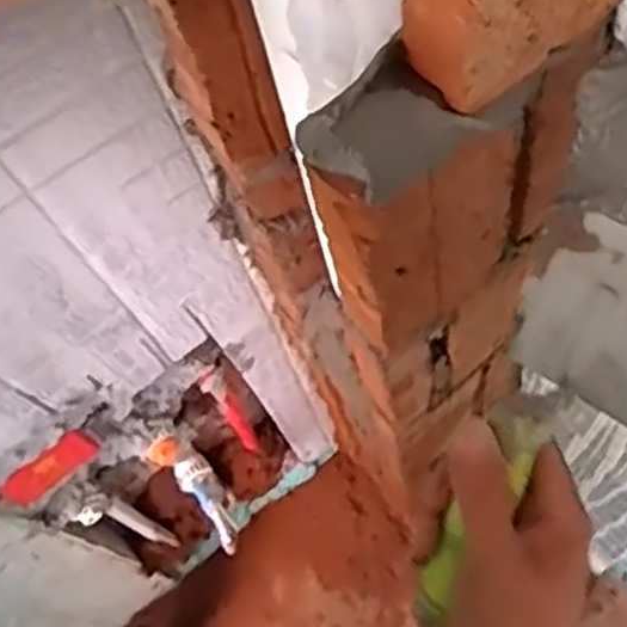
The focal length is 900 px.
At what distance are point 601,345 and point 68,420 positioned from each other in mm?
536

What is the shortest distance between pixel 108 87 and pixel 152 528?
0.865 metres

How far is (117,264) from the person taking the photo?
0.692 metres

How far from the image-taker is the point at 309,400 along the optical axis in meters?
1.252

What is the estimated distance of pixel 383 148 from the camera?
40.1 centimetres

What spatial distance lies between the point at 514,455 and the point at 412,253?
12.7 cm

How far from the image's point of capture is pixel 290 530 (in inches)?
59.87

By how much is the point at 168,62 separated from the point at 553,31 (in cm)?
24.6

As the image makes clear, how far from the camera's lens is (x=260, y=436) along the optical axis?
1.320 metres

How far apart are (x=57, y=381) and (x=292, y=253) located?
220mm

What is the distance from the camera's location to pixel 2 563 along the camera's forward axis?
39.04 inches

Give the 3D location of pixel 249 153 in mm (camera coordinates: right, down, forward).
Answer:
(-41, -104, 576)

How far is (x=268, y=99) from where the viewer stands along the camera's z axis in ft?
1.779

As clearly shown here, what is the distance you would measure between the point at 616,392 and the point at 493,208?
0.440ft

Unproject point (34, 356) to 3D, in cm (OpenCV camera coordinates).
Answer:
(-20.9, 2.8, 71.8)

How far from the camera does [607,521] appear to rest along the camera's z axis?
1108mm

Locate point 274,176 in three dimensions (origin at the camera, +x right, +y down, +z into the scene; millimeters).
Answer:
(-26, -95, 614)

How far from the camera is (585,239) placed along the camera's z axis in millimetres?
454
